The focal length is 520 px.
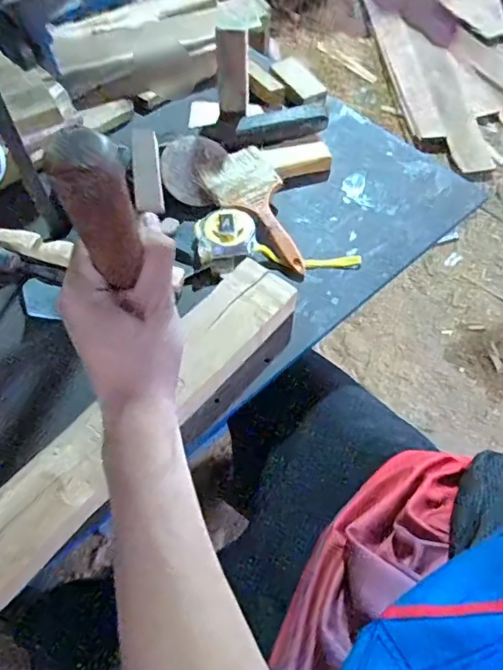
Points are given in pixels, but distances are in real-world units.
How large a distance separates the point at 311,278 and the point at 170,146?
24.9 cm

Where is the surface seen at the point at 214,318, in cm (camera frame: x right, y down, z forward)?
(-3.8, -1.7, 53.4)

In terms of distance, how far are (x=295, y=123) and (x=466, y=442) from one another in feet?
2.97

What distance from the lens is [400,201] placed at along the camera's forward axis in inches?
26.06

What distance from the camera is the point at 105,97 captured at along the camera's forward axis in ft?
2.60

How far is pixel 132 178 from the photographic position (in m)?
0.63

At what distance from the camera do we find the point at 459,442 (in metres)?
1.25

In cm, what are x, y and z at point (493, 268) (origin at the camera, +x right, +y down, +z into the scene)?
(74.7, -20.6, 159.8)

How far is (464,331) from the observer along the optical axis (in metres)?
1.46

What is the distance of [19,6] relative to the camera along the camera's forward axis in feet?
1.50

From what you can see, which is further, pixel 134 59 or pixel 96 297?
pixel 134 59

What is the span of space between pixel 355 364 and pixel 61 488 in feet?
3.40

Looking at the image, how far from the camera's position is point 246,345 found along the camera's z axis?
0.52 m

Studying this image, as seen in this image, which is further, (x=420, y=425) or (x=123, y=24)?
(x=420, y=425)

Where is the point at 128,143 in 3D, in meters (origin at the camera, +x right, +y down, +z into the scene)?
(-0.150, -0.233, 0.631)

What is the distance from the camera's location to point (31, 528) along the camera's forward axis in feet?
1.40

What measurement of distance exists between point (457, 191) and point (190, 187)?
34.9cm

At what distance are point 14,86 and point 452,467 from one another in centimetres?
65.4

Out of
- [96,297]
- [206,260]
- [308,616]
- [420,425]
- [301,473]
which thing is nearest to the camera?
[96,297]

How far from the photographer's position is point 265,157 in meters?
0.66

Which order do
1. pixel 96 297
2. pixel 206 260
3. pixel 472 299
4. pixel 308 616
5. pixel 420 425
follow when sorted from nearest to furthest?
pixel 96 297, pixel 308 616, pixel 206 260, pixel 420 425, pixel 472 299

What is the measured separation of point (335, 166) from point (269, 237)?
161 millimetres

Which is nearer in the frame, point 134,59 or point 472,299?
point 134,59
